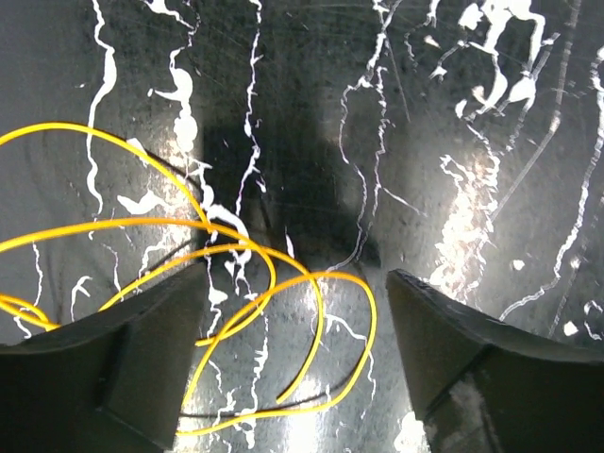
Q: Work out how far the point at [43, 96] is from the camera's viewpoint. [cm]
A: 13.0 cm
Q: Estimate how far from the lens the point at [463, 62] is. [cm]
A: 13.3 cm
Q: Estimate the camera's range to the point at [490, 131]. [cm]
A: 14.2 cm
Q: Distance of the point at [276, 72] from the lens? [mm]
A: 131 mm
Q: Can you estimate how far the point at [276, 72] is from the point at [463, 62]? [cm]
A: 6.8 cm
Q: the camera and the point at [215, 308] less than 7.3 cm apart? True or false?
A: false
